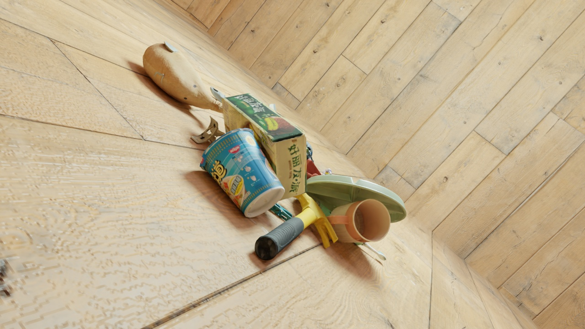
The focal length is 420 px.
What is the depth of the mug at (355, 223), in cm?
83.3
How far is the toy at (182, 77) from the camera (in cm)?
89.4
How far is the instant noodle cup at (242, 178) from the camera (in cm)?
63.5
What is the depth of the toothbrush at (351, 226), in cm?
94.9
